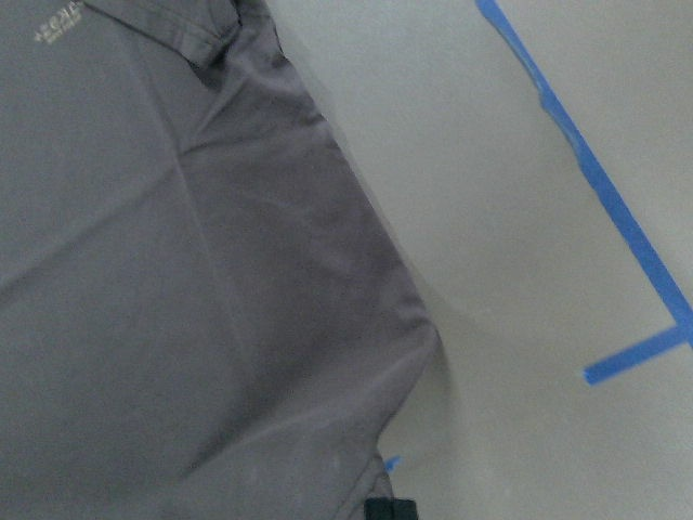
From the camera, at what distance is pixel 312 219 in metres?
0.311

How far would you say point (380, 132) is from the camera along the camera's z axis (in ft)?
1.048

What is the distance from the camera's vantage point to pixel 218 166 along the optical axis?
323 millimetres

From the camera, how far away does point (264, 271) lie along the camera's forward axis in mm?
313

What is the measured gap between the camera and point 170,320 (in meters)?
0.328

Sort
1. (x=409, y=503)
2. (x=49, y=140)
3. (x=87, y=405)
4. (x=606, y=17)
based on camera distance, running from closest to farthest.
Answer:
(x=409, y=503), (x=606, y=17), (x=87, y=405), (x=49, y=140)

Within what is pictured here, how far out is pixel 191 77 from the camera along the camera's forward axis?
1.089 ft

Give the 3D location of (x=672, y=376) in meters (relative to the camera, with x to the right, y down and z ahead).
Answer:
(0.170, 0.062, 0.261)

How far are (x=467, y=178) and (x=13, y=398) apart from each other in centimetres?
33.7

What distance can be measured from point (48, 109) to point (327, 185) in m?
0.221

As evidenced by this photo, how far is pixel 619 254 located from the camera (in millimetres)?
272

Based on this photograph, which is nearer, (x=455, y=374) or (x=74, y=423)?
(x=455, y=374)

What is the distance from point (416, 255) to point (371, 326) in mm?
53

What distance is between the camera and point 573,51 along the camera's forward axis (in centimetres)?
28.5

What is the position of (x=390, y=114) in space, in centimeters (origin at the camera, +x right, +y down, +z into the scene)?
(2.7, -9.1, 31.8)

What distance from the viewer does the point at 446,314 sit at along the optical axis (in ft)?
0.987

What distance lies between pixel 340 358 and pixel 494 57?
0.200 metres

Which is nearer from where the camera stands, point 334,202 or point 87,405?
point 334,202

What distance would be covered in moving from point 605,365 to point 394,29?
9.29 inches

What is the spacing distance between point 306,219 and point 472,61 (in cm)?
13.9

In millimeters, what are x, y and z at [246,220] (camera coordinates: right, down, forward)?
(-65, -24, 319)

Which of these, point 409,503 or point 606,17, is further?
point 606,17

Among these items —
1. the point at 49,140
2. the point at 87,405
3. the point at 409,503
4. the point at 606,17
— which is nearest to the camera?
the point at 409,503
